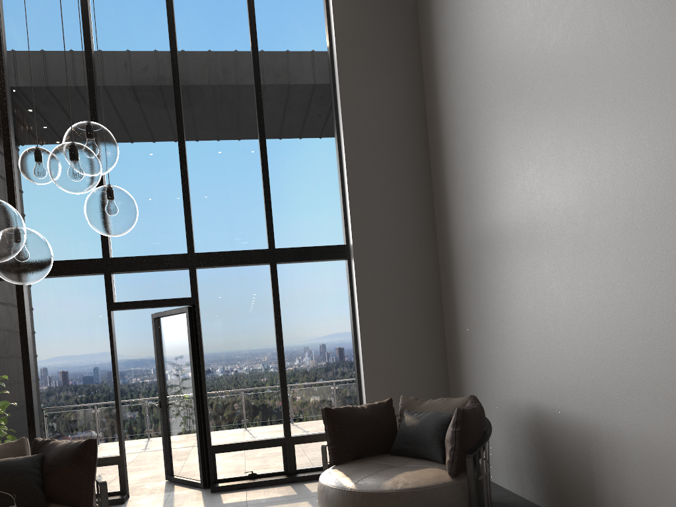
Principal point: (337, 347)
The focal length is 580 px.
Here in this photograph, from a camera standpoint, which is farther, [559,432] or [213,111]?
[213,111]

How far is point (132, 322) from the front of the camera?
2292 centimetres

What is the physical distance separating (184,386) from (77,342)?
1.19m

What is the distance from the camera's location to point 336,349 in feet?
21.2

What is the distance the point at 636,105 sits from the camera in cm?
316

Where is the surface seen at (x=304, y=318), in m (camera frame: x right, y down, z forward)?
(-0.37, -0.32, 6.42)

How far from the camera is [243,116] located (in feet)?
20.8

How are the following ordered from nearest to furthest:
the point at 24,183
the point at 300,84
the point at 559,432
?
the point at 559,432 < the point at 24,183 < the point at 300,84

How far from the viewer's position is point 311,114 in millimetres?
6454

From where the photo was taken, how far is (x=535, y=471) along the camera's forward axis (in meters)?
4.63

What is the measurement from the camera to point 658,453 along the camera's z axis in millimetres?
3224

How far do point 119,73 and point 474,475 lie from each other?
17.7ft

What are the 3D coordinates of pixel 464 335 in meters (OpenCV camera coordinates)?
(1.28, -0.13, 5.86)

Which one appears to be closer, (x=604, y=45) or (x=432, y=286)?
(x=604, y=45)

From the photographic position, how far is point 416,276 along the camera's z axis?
6.36 metres

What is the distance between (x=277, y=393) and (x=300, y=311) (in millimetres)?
938

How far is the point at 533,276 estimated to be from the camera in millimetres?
4403

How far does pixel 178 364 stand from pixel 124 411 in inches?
181

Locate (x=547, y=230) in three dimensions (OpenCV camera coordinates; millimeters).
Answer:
(1507, -840, 4156)

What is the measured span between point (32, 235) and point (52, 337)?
402 cm

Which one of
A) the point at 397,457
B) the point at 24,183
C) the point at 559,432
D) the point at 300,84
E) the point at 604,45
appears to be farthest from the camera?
the point at 300,84

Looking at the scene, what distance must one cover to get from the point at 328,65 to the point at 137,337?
18447mm
